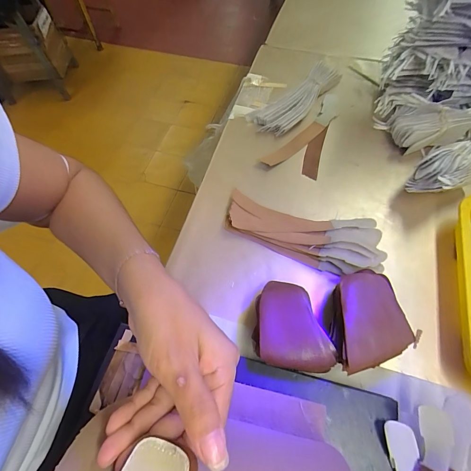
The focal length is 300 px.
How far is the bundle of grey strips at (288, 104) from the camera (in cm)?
54.4
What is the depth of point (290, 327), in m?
0.302
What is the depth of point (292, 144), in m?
0.486
